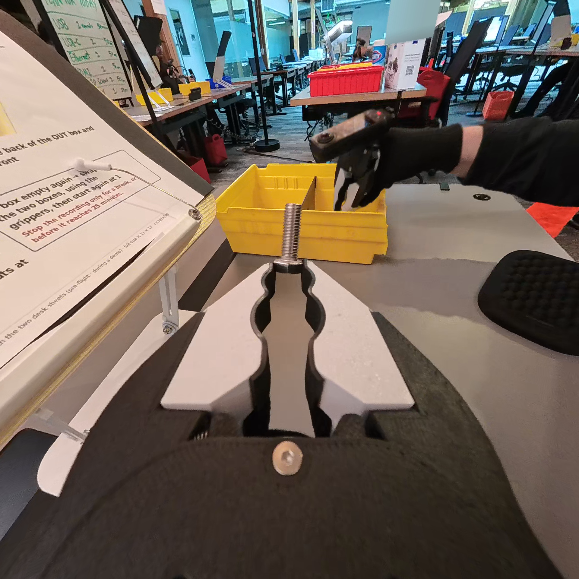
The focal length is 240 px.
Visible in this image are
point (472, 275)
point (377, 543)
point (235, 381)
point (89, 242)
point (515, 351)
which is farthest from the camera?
point (472, 275)

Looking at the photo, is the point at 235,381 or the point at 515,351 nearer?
the point at 235,381

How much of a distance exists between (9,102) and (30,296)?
0.523 ft

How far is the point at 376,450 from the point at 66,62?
376 mm

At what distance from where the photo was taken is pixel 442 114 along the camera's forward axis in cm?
192.2

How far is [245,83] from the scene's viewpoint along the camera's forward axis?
10.813ft

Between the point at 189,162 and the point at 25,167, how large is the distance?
9.321 feet

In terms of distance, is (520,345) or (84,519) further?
(520,345)

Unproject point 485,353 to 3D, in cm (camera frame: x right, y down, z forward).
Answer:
(23.5, 7.7, 29.1)

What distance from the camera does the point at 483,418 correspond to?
24.3 cm

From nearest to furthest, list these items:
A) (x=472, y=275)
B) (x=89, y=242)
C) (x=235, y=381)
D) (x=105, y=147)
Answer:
(x=235, y=381) < (x=89, y=242) < (x=105, y=147) < (x=472, y=275)

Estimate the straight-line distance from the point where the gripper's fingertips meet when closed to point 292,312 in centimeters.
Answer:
21.7

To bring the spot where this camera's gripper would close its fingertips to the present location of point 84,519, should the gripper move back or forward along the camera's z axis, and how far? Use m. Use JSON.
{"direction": "back", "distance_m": 0.108}

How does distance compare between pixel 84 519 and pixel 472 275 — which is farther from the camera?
pixel 472 275

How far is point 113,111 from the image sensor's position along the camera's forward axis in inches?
9.41

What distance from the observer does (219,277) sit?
435 mm

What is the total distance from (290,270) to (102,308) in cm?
11.6

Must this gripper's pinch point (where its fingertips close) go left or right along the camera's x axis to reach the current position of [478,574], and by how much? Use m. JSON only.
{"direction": "right", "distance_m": 0.028}

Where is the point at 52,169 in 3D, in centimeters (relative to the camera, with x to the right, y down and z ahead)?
(-17.6, -8.9, 18.1)

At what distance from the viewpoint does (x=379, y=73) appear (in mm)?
1350

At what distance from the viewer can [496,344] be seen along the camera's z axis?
29.8 cm

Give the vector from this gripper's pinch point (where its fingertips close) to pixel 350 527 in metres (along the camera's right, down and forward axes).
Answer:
(0.010, 0.055, -0.111)

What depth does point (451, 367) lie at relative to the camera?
0.928 feet

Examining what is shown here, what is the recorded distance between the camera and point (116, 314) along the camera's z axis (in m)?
0.165

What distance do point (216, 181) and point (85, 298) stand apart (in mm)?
2972

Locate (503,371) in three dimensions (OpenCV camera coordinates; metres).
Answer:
(0.243, 0.092, 0.275)

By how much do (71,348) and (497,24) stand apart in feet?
23.121
